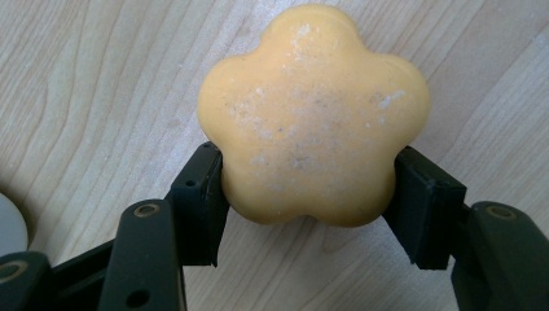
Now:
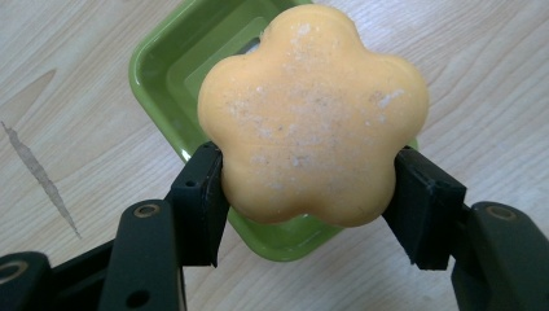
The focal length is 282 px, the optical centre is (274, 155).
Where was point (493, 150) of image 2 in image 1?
[146, 174]
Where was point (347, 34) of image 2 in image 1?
moved
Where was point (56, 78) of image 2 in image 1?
out of view
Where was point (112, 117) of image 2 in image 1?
out of view
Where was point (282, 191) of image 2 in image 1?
moved
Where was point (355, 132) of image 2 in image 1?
moved
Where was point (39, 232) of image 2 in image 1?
out of view
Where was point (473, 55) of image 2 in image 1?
[68, 62]
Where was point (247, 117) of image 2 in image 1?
moved
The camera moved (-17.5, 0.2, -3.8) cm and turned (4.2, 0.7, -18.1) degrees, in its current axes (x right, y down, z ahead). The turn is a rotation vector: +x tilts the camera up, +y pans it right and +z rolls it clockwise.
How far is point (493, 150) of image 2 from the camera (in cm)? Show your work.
In image 1: (146, 174)
Lens distortion: small
Corrected for the turn = (146, 174) rotated by (-4.2, -0.7, 18.1) degrees = (139, 153)
Disparity in x = 139 − 493 = -354 px
Pixels from centre = 139 − 274 = -135 px
Depth = (focal length × move right − pixels from centre × move ahead) ÷ disparity = (282 × (-17.5) − (-135) × (-3.8)) ÷ (-354) = (-4935 − 513) ÷ (-354) = -5448 ÷ (-354) = 15.4 cm
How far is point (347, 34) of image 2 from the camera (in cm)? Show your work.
In image 1: it moved, so can't triangulate
Estimated depth ≈ 7.2 cm
